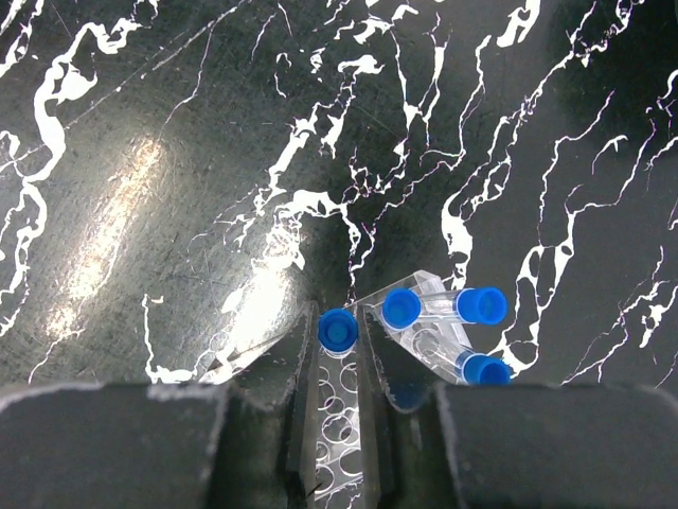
- camera range to pixel (344, 226): 8.9 inches.
- estimated depth of pixel (217, 309): 8.9 inches.
- pixel (552, 81) depth value: 8.9 inches.
- pixel (628, 55) depth from viewpoint: 8.9 inches.
- distance pixel (394, 18) to pixel (217, 309): 7.2 inches.
